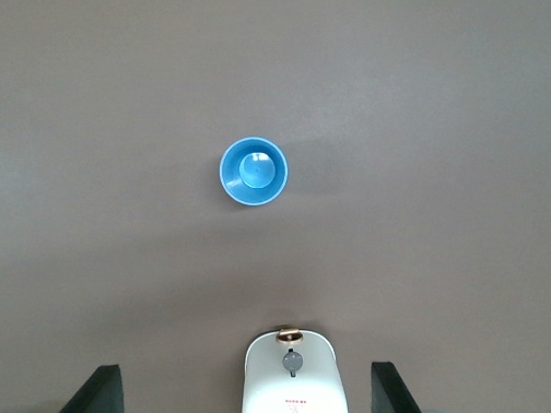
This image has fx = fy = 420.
quick q: pixel (308, 385) farther from cam than pixel (278, 313)? Answer: no
What's the distance from my viewpoint to pixel (191, 149)? Answer: Pixel (191, 149) sits about 61.9 centimeters away.
Camera-to-pixel (60, 400) range? Answer: Pixel (60, 400) sits about 66.7 centimeters away.
Please report the distance between the lens and pixel (4, 365). Answer: Approximately 66.3 centimeters.
Pixel (450, 117) — depth? Answer: Depth: 60.5 centimeters.
Let me check the distance from pixel (4, 365) to pixel (308, 385). Answer: Around 50.1 centimeters, point to point.
